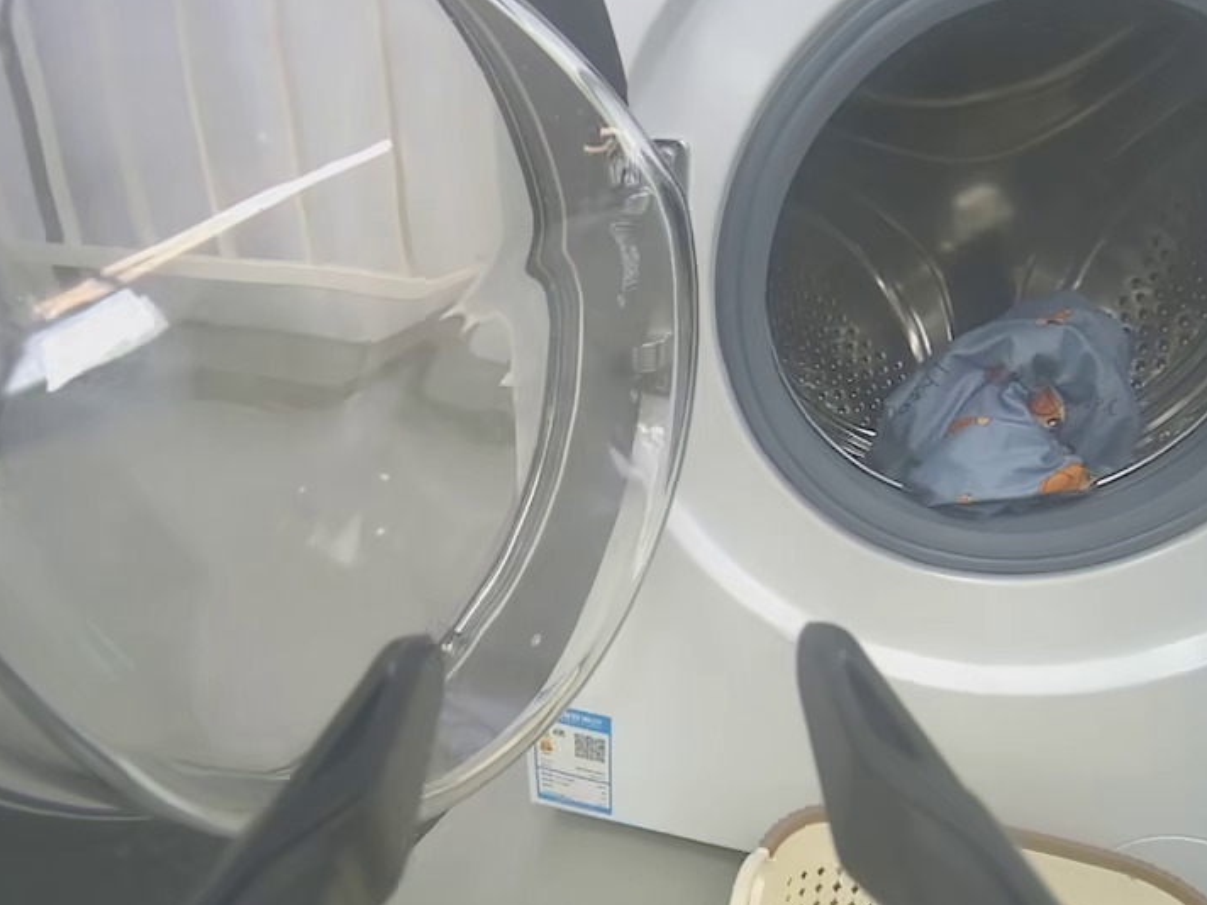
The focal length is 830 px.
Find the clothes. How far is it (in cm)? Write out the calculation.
Location: (1006, 431)
Opposite edges: (964, 332), (1049, 496)
Span in pixels = sqrt((1049 - 964)**2 + (496 - 332)**2) = 185 px
True span ~ 12.3 cm
Depth = focal length * true span / span in pixels = 830 * 12.3 / 185 = 55.2 cm
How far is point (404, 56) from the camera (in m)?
0.25
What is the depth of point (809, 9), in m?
0.40
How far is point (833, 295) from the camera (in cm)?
80.4
